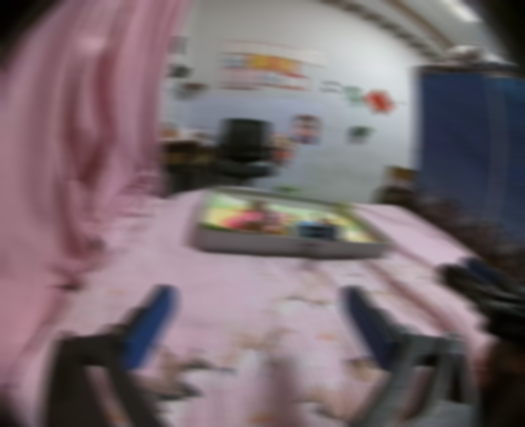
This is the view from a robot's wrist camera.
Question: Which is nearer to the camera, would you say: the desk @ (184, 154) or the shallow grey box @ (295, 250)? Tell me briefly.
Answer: The shallow grey box, it seems.

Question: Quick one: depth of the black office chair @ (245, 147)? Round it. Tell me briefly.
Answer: Looks like 192cm.

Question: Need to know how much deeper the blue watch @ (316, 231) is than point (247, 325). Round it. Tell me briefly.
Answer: 15cm, approximately.

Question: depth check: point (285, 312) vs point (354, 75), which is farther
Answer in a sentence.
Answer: Point (354, 75) is more distant.

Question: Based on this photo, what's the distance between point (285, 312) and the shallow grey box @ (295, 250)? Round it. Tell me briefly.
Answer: 14cm

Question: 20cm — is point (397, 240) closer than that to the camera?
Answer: No

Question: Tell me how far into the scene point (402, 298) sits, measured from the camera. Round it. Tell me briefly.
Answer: 22cm from the camera.

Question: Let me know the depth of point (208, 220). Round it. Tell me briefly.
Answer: 37cm, roughly.

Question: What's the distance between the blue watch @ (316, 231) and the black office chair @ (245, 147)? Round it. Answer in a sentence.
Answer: That's roughly 183cm.

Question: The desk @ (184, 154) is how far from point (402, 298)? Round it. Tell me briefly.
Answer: Best guess: 111cm.

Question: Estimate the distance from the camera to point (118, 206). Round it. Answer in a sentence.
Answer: Its depth is about 65cm.

